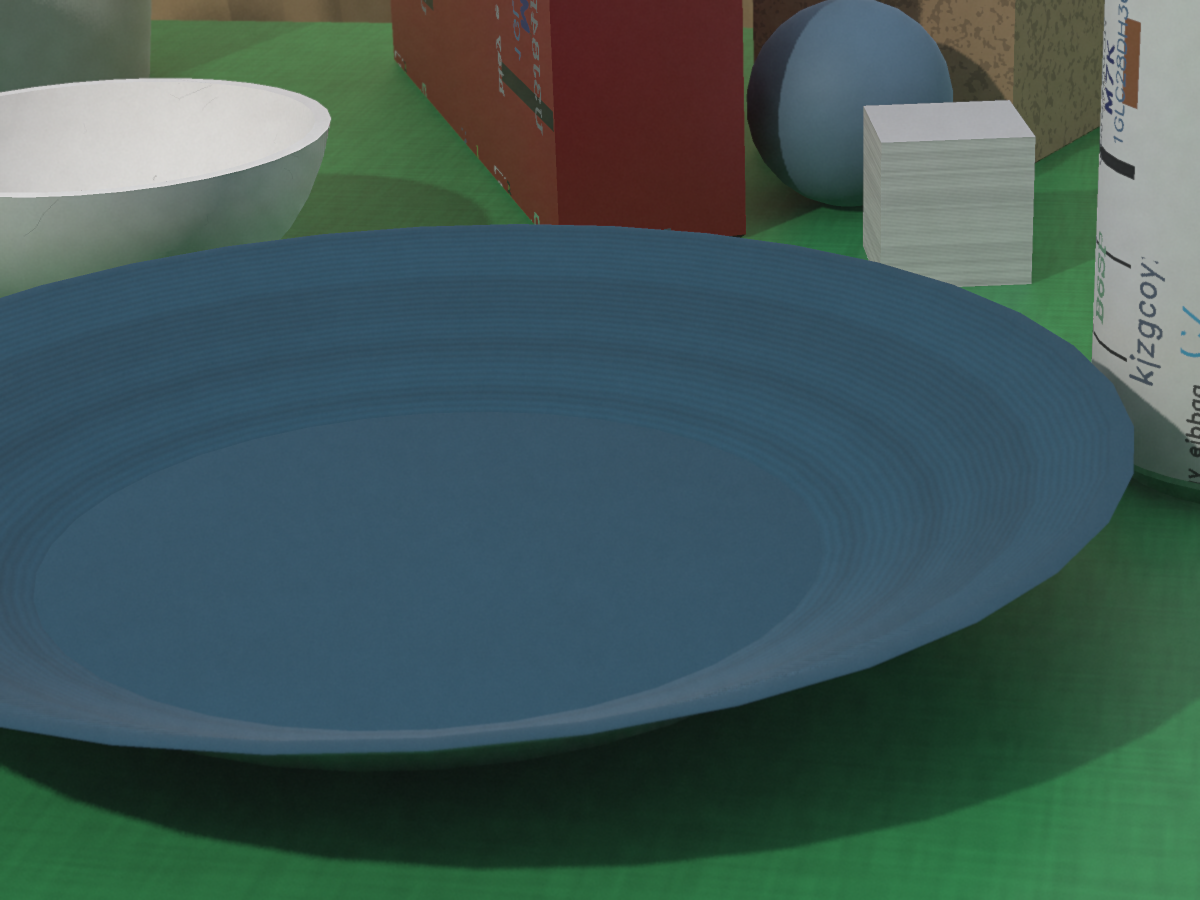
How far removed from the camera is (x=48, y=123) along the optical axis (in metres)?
0.526

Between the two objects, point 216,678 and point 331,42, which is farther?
point 331,42

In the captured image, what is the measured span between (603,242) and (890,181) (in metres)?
0.065

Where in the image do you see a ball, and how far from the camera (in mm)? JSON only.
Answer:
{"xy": [833, 91], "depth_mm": 515}

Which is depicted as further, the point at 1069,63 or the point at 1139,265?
the point at 1069,63

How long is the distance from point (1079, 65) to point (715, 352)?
0.191m

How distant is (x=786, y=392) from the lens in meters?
0.409

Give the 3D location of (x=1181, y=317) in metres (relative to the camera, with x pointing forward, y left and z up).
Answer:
(0.374, -0.084, 0.019)

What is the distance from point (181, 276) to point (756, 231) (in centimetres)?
13.7

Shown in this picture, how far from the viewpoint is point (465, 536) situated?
37.4cm

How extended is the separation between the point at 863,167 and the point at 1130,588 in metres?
0.168

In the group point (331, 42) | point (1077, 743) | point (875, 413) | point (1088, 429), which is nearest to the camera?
point (1077, 743)

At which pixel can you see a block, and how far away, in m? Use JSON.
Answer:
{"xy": [950, 191], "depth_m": 0.481}

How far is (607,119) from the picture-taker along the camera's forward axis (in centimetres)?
50.6

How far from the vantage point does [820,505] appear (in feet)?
1.242

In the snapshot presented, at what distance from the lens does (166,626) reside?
349mm

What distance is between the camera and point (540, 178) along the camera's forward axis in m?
0.523

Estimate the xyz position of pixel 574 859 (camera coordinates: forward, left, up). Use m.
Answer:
(0.296, 0.003, -0.047)

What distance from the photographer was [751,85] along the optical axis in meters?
0.532
